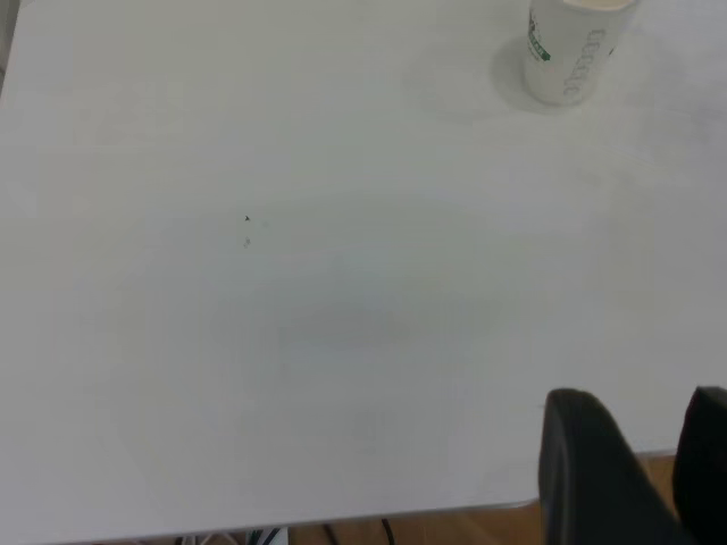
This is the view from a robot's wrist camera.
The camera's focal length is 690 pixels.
How far does the point at column 127, row 437 sit from the point at column 654, row 85? Report lengths in inches. Answer in JSON. Answer: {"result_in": 20.0}
Camera distance of the point at column 543, row 223? Report lengths in inches. Answer in JSON. Answer: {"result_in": 21.5}
Distance, the point at column 107, row 283 to the point at column 101, row 495? Report lengths in inches. Answer in JSON. Answer: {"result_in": 6.2}
how far is the point at column 237, row 66 from the point at column 272, row 92 in real life
Report lengths in inches. Answer in JSON. Answer: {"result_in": 1.7}
How much distance separates the camera from the point at column 272, row 92? Report lengths in inches. Answer in JSON. Answer: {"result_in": 24.1}
Checking: how far is the point at column 654, row 85 from my camera right now? Report lengths in inches. Answer in JSON. Answer: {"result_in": 23.6}
